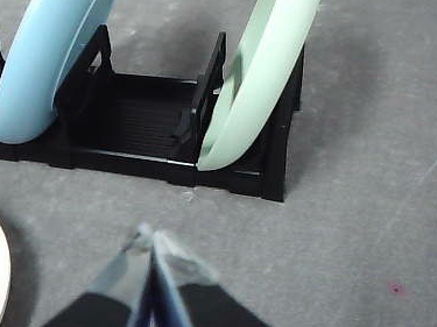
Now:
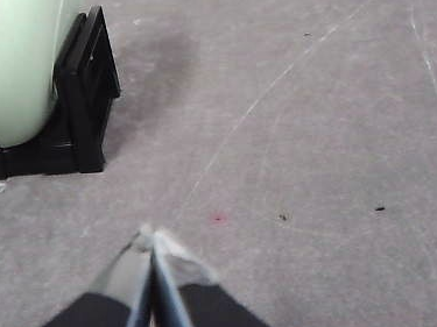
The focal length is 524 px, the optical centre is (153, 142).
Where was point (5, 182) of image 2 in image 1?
[192, 190]
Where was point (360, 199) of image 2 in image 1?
out of view
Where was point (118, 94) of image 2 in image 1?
[298, 108]
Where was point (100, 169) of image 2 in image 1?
[281, 199]
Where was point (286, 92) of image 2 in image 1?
out of view
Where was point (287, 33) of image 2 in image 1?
out of view
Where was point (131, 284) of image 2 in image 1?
on the gripper
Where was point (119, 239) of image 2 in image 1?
[300, 285]
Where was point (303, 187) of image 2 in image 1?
out of view
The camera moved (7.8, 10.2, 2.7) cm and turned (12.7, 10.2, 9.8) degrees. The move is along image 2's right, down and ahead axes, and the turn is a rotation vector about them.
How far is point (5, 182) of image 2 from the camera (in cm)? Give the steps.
Match in image 1: (192, 190)
Lens distortion: small
Without the rotation = (192, 190) rotated by (-12.7, -10.2, -9.8) degrees = (116, 312)
Shift in y = 312 - 182 = 130 px
Pixels from centre = 312 - 142 = 170 px
Depth = (focal length * move down - pixels from centre * move ahead) / shift = (524 * 10.2 - 170 * 2.7) / 130 = (5344.8 - 459) / 130 = 4885.8 / 130 = 37.6 cm
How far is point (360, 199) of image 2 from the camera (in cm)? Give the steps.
Match in image 1: out of view, so can't triangulate
Depth: about 30.5 cm
